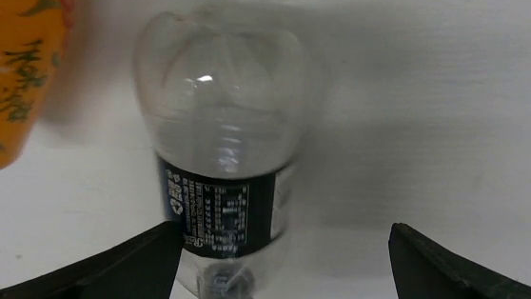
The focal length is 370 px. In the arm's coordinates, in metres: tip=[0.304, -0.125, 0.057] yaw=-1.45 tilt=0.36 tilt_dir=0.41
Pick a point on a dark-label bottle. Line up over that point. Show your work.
Dark-label bottle: at (226, 185)
Going straight down, the gripper lands at: (297, 173)
Offset right in the picture: about -0.017 m
Offset up in the picture: about 0.025 m (as if seen from straight overhead; perspective puts the point's pixel below the landing spot)
Picture right, in the arm's axes = (cos(yaw), sin(yaw)) = (cos(-1.45), sin(-1.45)) = (0.121, -0.993)
Picture up, in the arm's axes = (-sin(yaw), cos(yaw)) = (0.993, 0.121)
Move = offset right * picture right + offset up * picture up = -0.017 * (0.121, -0.993) + 0.025 * (0.993, 0.121) = (0.023, 0.020) m
Target = tip + move = (0.304, -0.125) + (0.023, 0.020) = (0.327, -0.105) m
Length of the move = sqrt(0.023^2 + 0.020^2) = 0.030 m
Already lined up (within 0.02 m)? 0.030 >= 0.02, so no
